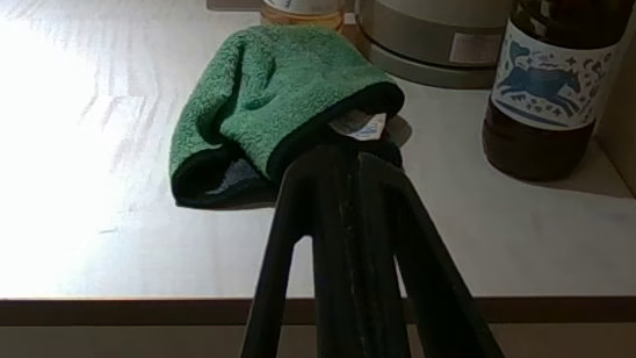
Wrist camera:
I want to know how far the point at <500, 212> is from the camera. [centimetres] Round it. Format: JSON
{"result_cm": 44}
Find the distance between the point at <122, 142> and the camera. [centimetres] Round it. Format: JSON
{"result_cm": 48}
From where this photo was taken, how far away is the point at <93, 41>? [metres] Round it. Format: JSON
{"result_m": 0.59}
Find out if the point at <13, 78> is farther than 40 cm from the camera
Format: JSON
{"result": true}
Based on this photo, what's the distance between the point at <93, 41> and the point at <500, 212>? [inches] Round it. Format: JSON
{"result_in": 14}
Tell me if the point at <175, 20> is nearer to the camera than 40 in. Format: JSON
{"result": true}
